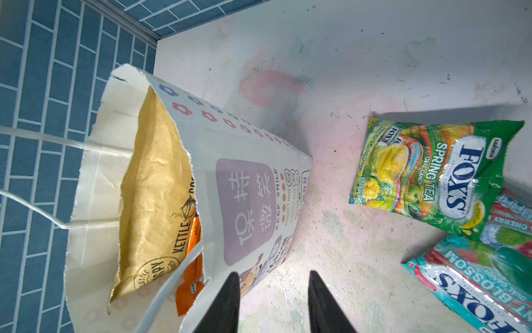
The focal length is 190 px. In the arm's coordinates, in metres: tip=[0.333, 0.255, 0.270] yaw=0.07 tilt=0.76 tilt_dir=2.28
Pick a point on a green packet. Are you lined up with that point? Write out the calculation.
Green packet: at (429, 175)
Where the gripper would land, going straight down: (343, 222)
Gap right in the image ≈ 0.112 m
Gap up in the image ≈ 0.065 m
Image right, in the arm's axes = (cos(yaw), sin(yaw)) = (cos(0.07), sin(0.07)) = (0.998, 0.070)
Image up, in the arm's axes = (-sin(yaw), cos(yaw)) = (-0.070, 0.998)
Move = gap right · image right + gap up · image up = 0.112 · (0.998, 0.070) + 0.065 · (-0.070, 0.998) = (0.107, 0.073) m
Goal = tip + move = (0.333, 0.255) + (0.107, 0.073) = (0.440, 0.328) m
Distance to move = √(0.107² + 0.073²) = 0.130 m
Lined up (within 0.02 m)? 0.130 ≥ 0.02, so no
